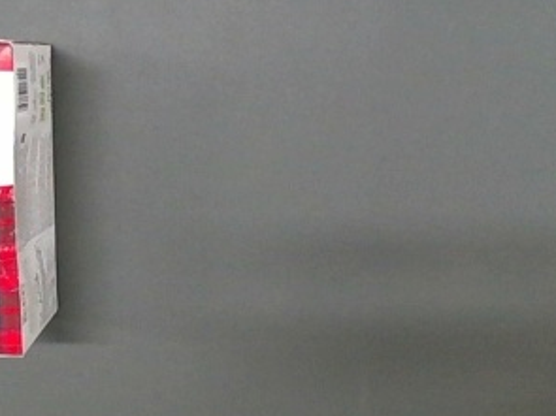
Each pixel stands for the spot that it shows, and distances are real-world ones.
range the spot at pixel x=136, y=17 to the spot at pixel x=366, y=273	10.0 inches
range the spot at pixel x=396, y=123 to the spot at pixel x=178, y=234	7.1 inches
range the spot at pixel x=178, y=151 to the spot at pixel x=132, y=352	6.4 inches
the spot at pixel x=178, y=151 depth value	21.0 inches
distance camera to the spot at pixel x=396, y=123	21.2 inches
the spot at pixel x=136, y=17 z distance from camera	20.0 inches
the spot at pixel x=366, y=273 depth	22.2 inches
